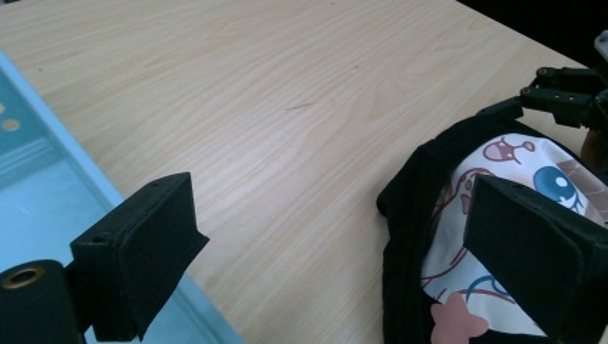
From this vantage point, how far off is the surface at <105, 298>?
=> Maybe 62 millimetres.
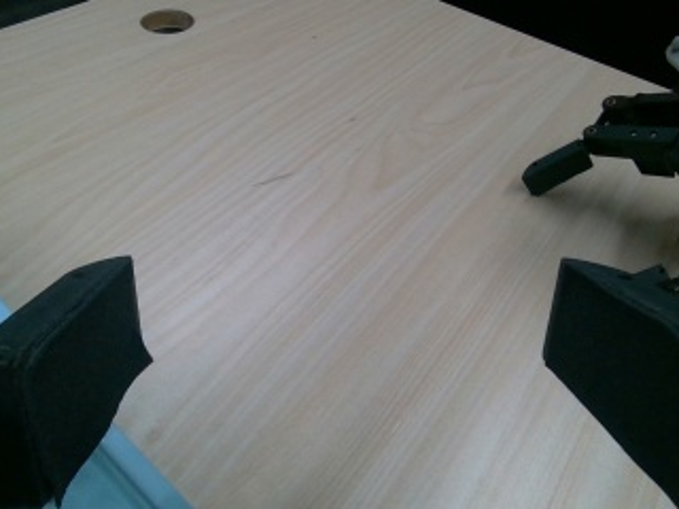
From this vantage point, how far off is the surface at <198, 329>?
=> Maybe 228 millimetres.
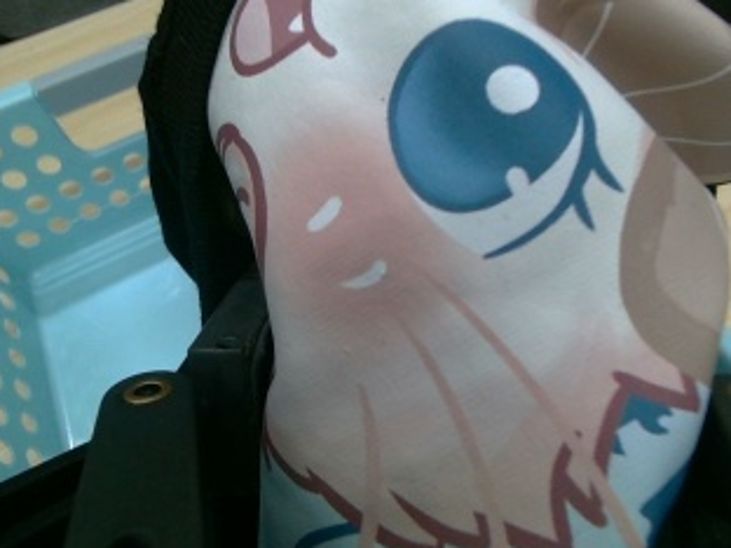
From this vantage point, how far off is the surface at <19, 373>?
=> Maybe 207 millimetres.
